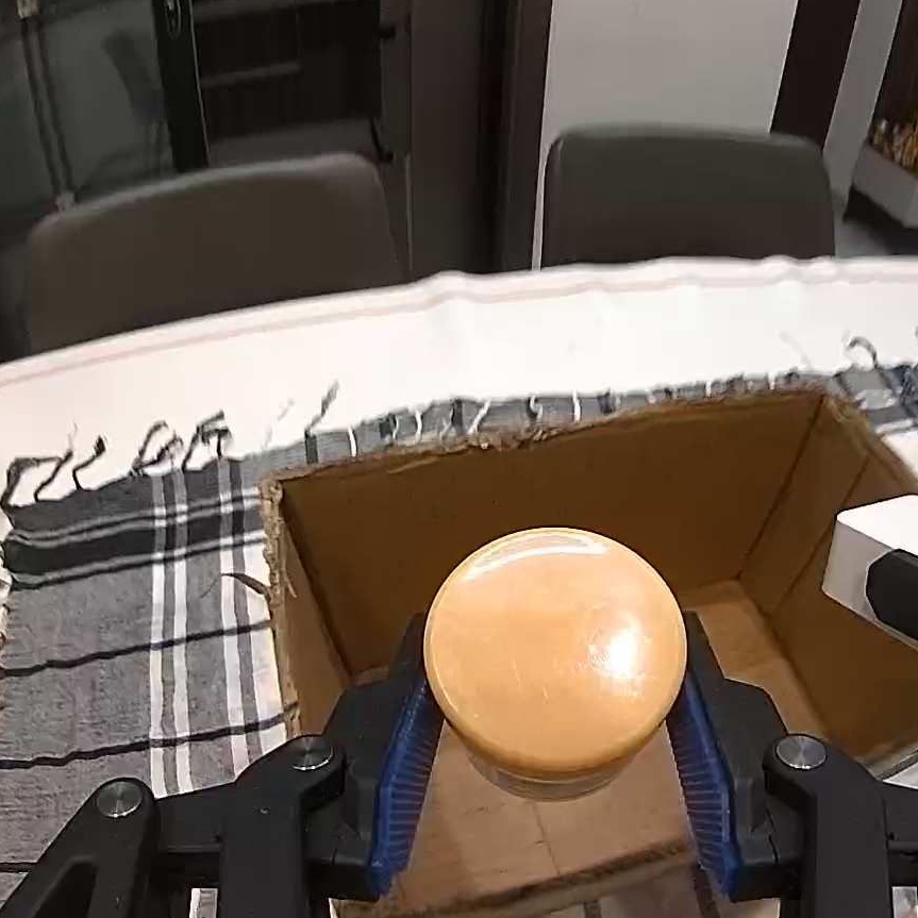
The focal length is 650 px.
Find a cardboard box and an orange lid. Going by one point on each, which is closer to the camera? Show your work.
Cardboard box: at (728, 494), depth ≈ 29.2 cm
Orange lid: at (556, 652), depth ≈ 9.4 cm
Compare the depths: 9.4 < 29.2
Answer: orange lid
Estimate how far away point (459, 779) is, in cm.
27.4
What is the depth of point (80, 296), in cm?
47.4
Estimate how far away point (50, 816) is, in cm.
22.6
